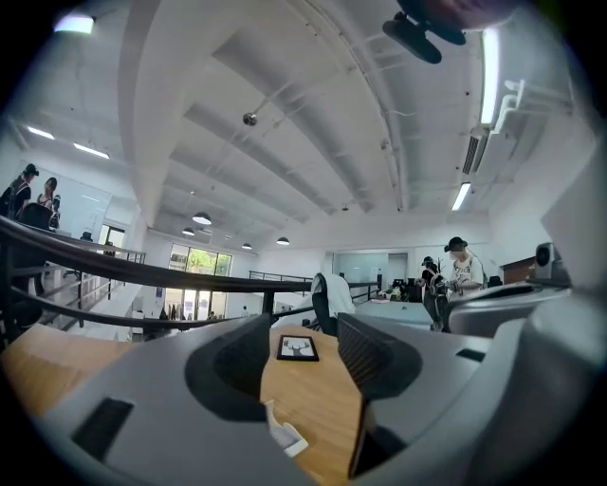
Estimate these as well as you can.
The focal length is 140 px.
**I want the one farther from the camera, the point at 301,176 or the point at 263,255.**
The point at 263,255

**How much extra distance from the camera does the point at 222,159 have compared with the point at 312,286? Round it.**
1.8 metres

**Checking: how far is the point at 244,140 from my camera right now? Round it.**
2.4 metres

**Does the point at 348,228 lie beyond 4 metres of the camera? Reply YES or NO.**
YES

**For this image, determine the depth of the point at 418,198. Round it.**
3.2 metres

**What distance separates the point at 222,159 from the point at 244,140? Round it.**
0.9 metres

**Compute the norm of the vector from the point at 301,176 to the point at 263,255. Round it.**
4.2 metres

